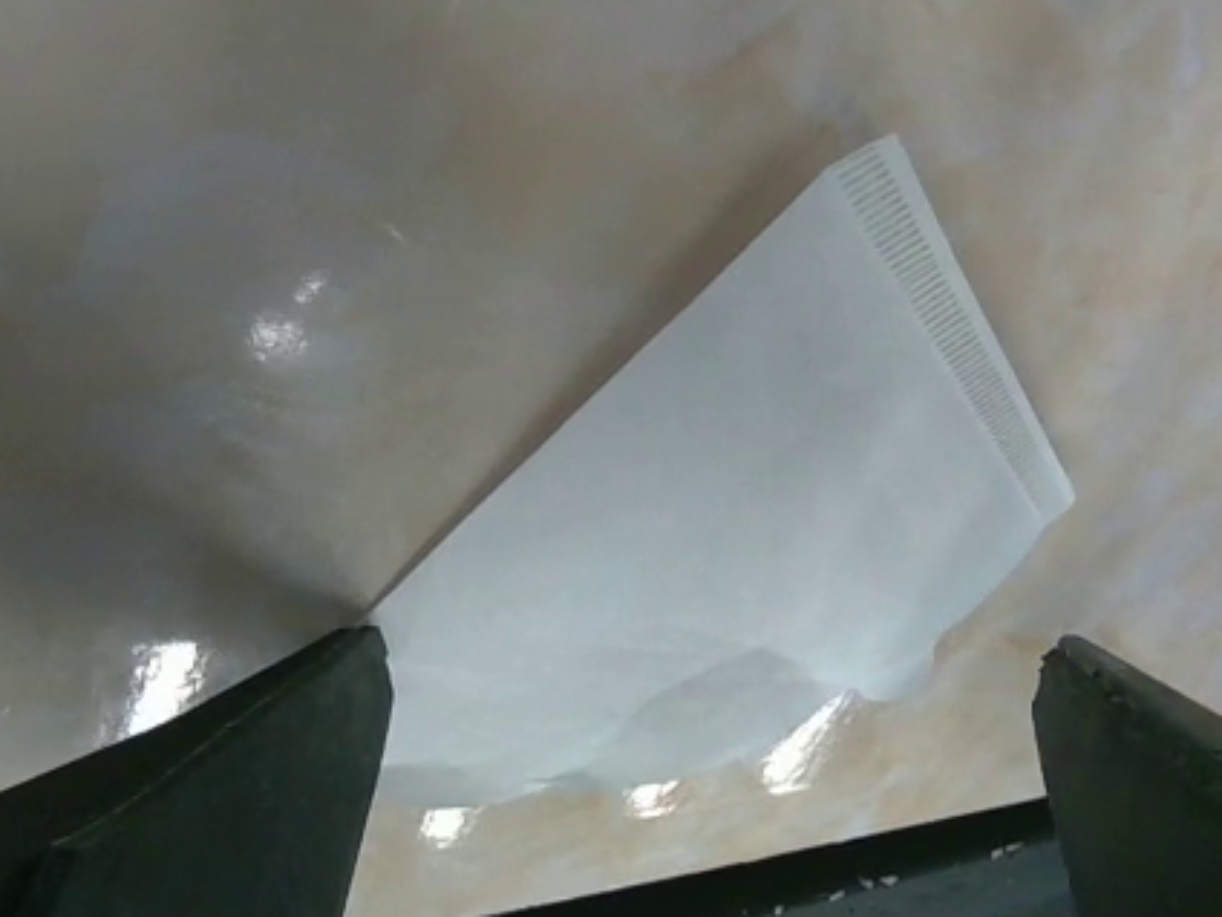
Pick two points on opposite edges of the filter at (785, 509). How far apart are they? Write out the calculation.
Physical size ≈ 11.3 cm
Opposite edges: (486, 800), (983, 318)
Size in the image = √((983 − 486)² + (800 − 318)²) = 692 px
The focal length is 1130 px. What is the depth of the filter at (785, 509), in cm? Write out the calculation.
Depth = focal length × physical size / size in the image = 1130 × 11.3 / 692 = 18.5 cm
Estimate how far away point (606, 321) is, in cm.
13.8
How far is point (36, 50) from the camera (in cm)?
8.9
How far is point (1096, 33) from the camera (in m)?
0.153
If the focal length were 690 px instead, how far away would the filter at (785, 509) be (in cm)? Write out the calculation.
Depth = focal length × physical size / size in the image = 690 × 11.3 / 692 = 11.3 cm
